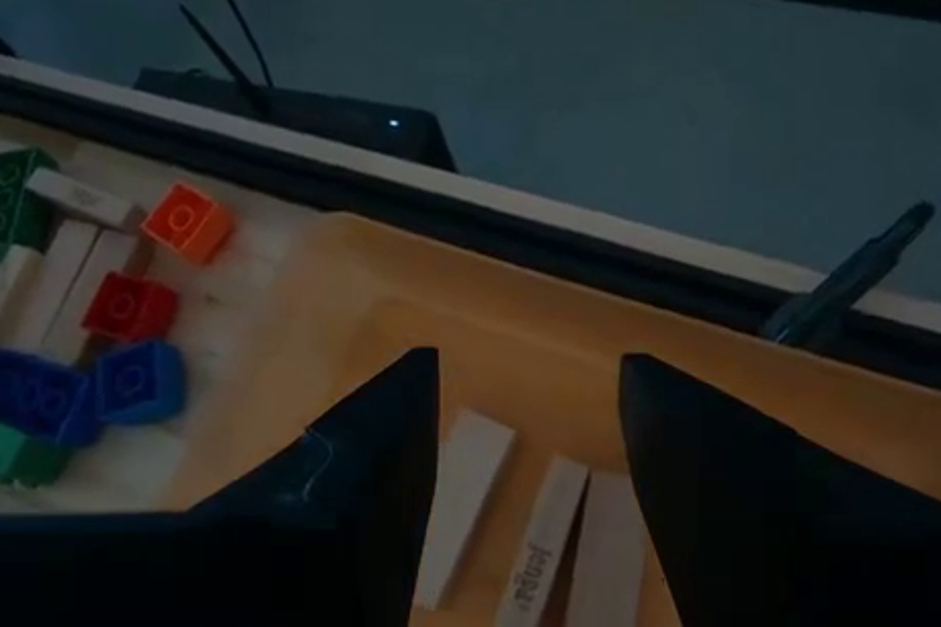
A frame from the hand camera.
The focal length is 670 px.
Sorting by position in the frame with the lowest in the image listed first, which of the orange block at [191, 224] or the blue brick at [31, 392] comes first? The blue brick
Reading the image from right to left, which do you come to first, the tan wooden block at [474, 451] or the orange block at [191, 224]? The tan wooden block
If the robot shifts sideways to the camera's left, does it go toward or away from the orange block at [191, 224]? Toward
Stitching this image onto the right end of a panorama, would the small blue block at [142, 369] sit nearer the stitch line than the far edge? Yes
After turning this image a quarter turn clockwise, is the tan wooden block at [474, 451] below or above the blue brick at [31, 392]? Below
